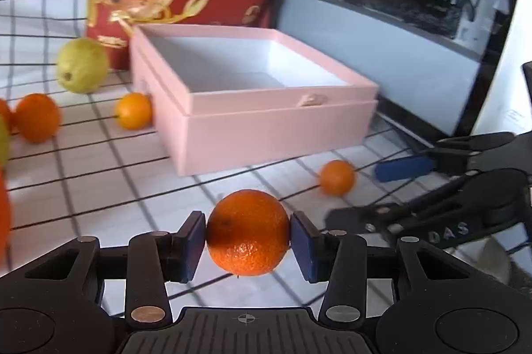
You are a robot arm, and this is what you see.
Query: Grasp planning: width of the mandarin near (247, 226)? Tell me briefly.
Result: It measures about 0.034 m.
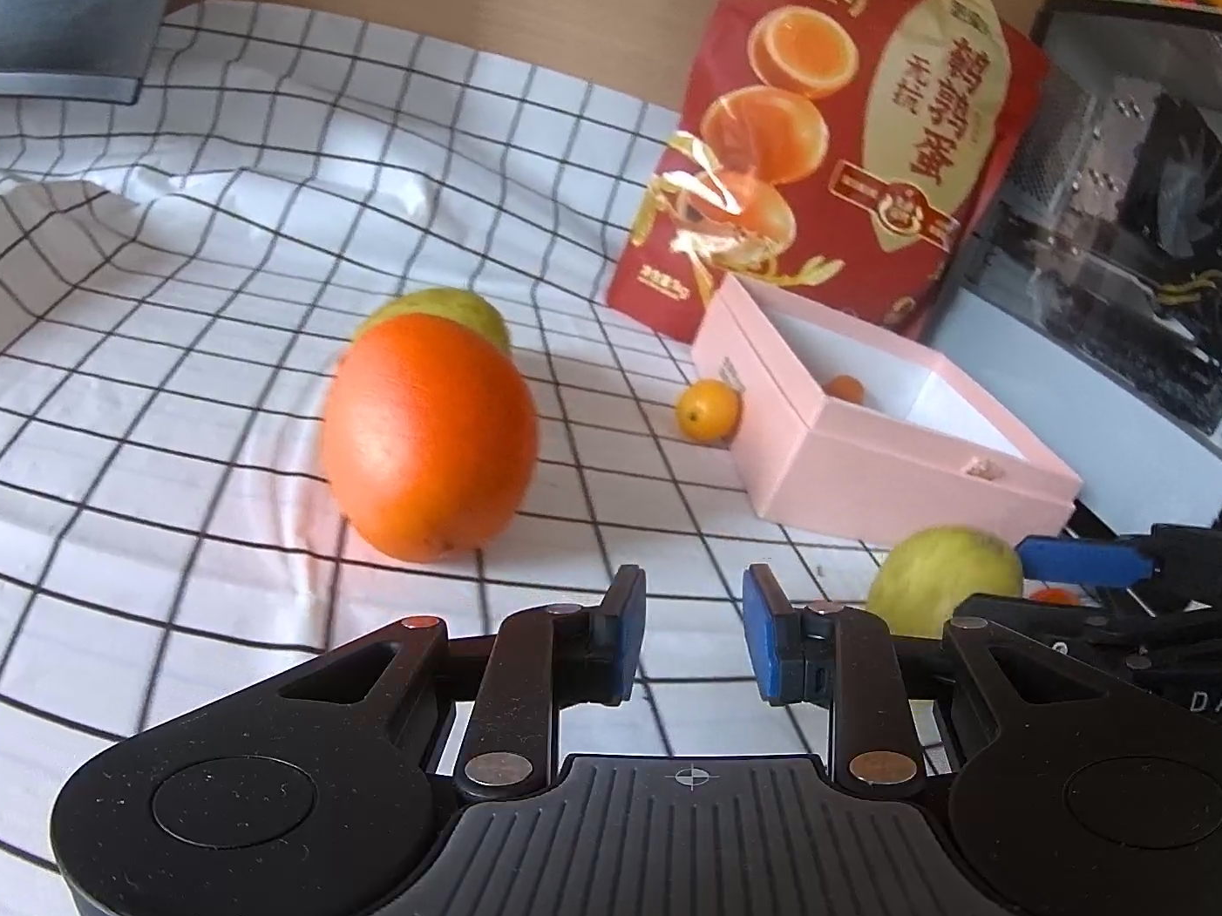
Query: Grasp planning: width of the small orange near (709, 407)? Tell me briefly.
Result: It measures about 0.034 m.
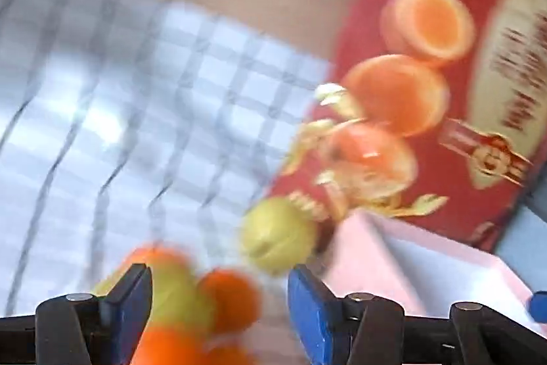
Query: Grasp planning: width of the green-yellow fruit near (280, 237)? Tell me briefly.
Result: It measures about 0.058 m.
